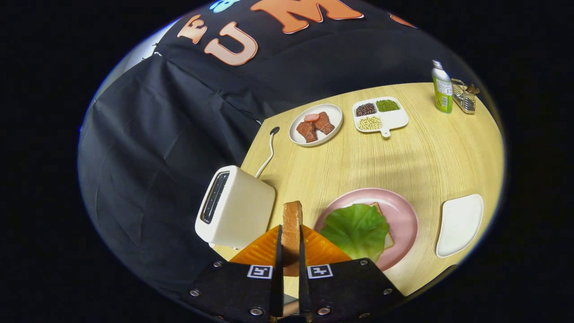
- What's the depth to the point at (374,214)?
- 22.2 cm
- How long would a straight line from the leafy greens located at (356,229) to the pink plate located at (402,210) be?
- 9.5 cm
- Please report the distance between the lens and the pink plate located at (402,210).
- 19.9 cm
